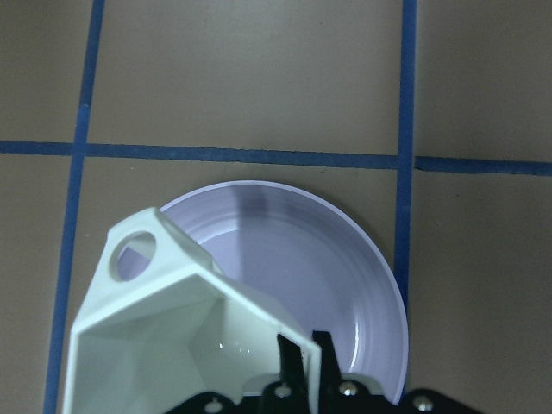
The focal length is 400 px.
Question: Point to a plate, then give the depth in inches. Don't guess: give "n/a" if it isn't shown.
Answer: (311, 258), 10.8 in

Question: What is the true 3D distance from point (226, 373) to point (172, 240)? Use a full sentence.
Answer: Measured point to point, point (226, 373) and point (172, 240) are 2.8 in apart.

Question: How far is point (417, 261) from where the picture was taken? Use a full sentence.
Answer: The distance from the camera to point (417, 261) is 10.8 in.

